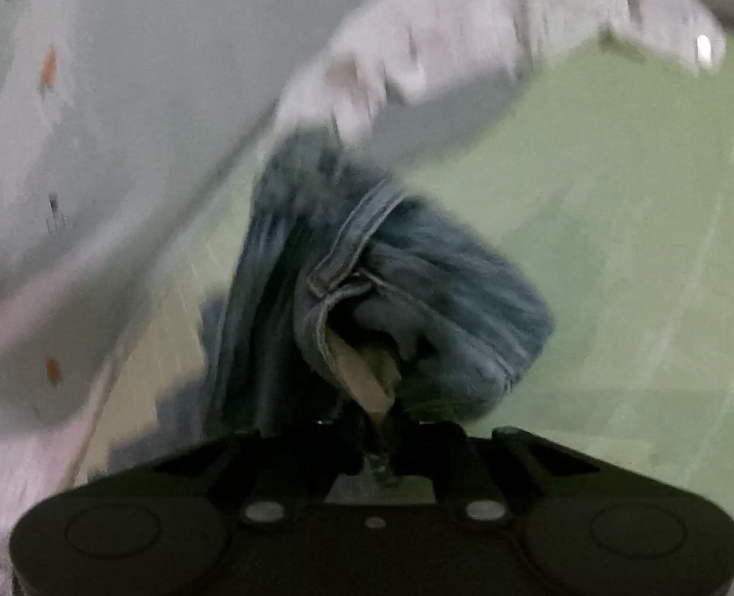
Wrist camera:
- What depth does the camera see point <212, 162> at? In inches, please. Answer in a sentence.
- The range from the camera to point <212, 162> is 20.7 inches.
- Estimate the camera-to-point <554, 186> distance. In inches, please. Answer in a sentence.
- Point <554, 186> sits 10.0 inches from the camera.
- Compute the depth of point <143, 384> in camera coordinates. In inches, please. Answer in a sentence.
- Point <143, 384> is at a depth of 15.6 inches.
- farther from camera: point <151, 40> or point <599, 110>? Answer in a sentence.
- For point <151, 40> versus point <599, 110>, the deeper object is point <151, 40>.
